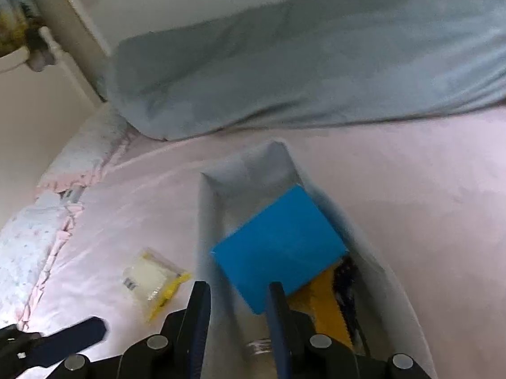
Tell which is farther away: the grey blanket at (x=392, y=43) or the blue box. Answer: grey blanket
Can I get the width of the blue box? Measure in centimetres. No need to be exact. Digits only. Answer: 7
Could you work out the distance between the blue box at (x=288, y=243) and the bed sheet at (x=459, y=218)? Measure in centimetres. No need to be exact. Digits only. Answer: 21
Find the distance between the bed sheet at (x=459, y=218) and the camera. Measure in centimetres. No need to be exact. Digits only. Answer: 21
